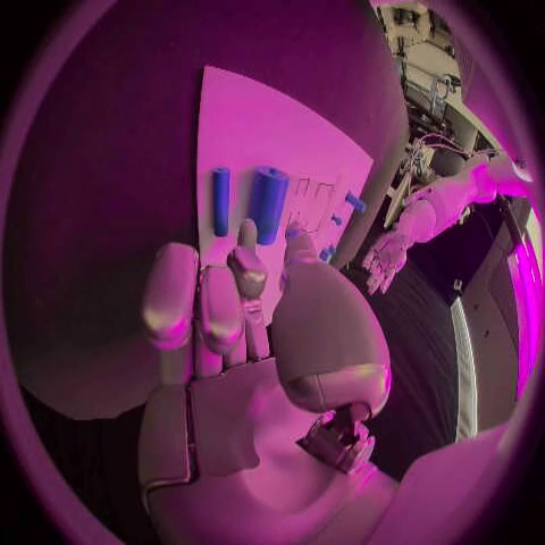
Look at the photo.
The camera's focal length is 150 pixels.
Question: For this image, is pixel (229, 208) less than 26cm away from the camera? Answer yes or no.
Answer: yes

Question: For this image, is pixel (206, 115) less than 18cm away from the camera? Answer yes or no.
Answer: yes

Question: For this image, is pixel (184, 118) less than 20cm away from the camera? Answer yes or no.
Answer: yes

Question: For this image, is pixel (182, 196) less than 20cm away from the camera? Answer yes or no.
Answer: yes

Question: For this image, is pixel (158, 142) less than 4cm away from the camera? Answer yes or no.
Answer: no

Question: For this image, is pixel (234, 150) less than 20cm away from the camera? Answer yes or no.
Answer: yes

